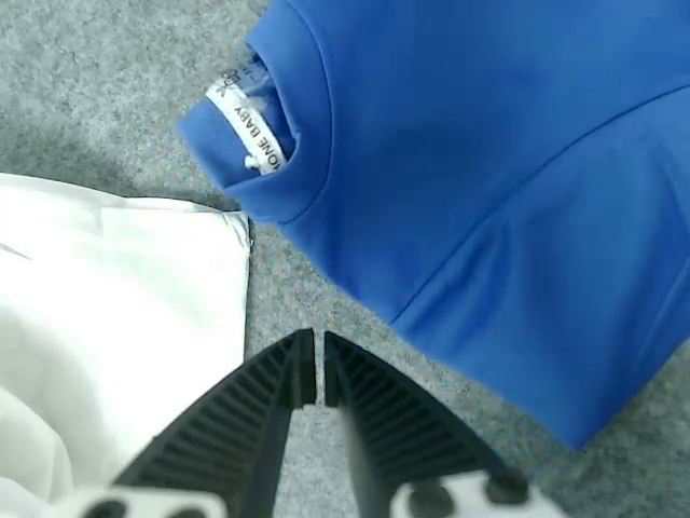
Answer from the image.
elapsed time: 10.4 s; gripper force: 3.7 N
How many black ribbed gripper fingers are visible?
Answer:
Two black ribbed gripper fingers are visible.
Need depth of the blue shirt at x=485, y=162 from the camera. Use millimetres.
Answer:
180
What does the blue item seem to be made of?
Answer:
Soft fabric
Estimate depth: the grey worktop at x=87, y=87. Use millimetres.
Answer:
217
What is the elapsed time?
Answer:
The elapsed time is 10.4 s.
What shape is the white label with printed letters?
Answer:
It is a long, narrow strip.
